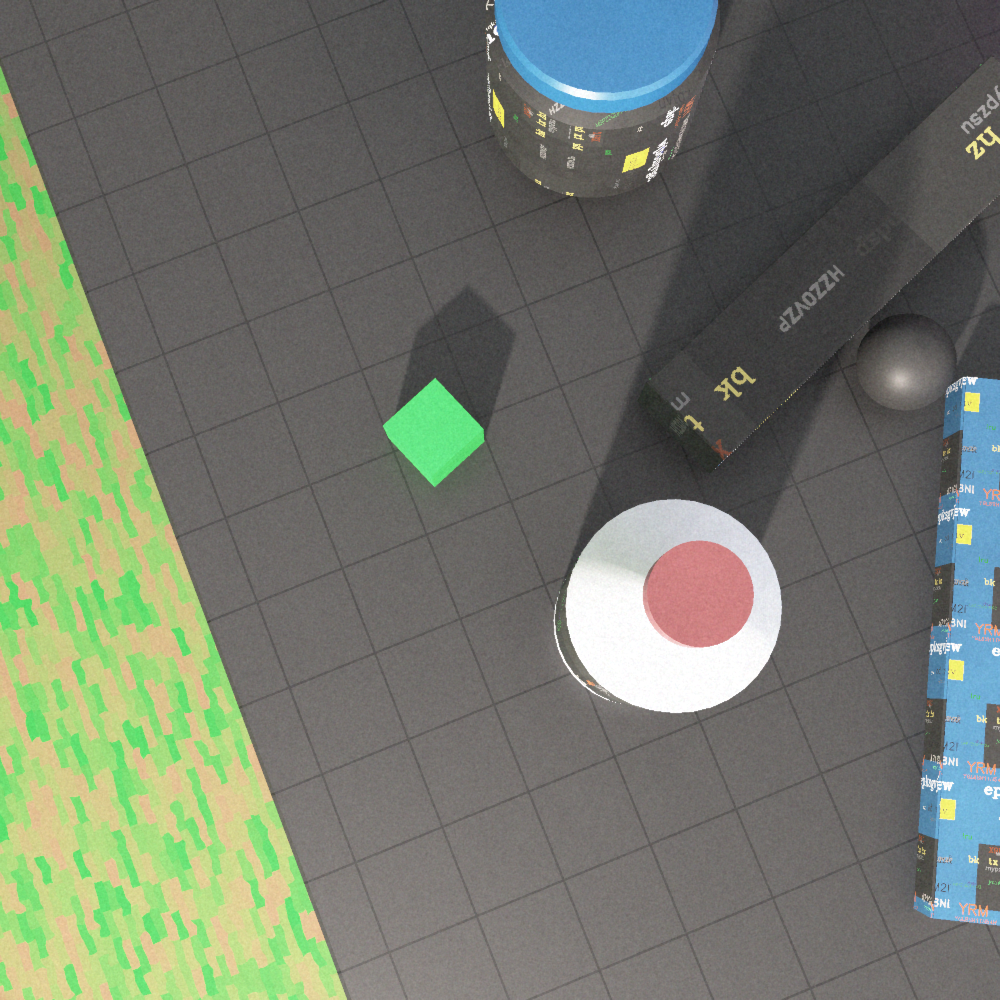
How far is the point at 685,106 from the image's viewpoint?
527 mm

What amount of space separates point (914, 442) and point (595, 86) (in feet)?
0.677

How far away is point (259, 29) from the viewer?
0.603m

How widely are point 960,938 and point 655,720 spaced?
15.0 cm

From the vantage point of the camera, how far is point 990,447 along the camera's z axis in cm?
55.4

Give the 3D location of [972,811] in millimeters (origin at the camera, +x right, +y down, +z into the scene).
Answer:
(185, 122, 535)

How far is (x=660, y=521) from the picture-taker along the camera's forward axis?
16.85 inches

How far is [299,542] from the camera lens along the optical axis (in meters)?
0.573

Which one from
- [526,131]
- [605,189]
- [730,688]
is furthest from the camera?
[605,189]

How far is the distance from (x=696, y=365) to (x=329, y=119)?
0.649 feet

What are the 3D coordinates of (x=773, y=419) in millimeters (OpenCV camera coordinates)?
(116, -34, 579)

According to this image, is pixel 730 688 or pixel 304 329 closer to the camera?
pixel 730 688

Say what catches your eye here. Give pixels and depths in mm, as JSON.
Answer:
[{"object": "box", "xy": [833, 276], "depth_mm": 548}, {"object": "ball", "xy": [906, 361], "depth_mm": 543}]

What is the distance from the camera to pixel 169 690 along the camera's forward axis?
1.436 meters

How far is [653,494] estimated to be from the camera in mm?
575

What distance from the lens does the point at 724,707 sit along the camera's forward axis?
22.18 inches

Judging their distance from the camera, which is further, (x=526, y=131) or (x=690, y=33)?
(x=526, y=131)

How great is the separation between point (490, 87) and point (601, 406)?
13.9 centimetres
